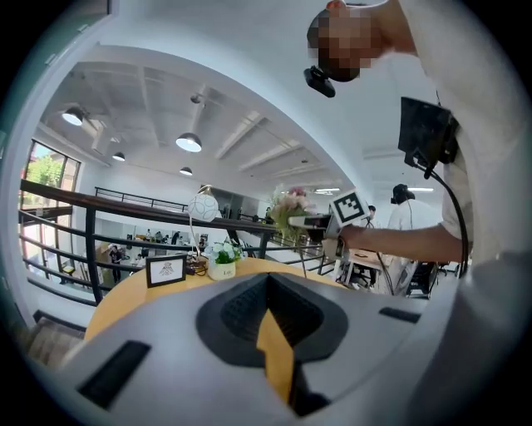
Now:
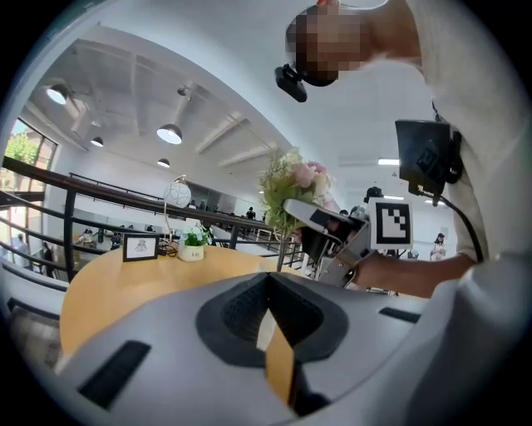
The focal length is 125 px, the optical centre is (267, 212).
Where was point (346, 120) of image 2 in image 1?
[367, 109]
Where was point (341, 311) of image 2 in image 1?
on the gripper
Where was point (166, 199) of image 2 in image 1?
[192, 213]
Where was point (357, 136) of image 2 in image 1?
[380, 125]
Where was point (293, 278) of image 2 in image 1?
on the gripper
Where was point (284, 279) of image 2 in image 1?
on the gripper
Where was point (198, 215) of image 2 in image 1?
[225, 224]
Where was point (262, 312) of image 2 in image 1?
on the gripper
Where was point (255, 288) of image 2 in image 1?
on the gripper
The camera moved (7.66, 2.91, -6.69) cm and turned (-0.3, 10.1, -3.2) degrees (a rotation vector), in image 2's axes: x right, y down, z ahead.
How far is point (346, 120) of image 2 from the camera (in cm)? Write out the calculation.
Match in image 1: (367, 109)
Lens distortion: too large to triangulate
Depth ≈ 177.3 cm
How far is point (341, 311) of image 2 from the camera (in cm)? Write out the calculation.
Match in image 1: it moves with the camera, so can't triangulate
Depth ≈ 4.9 cm
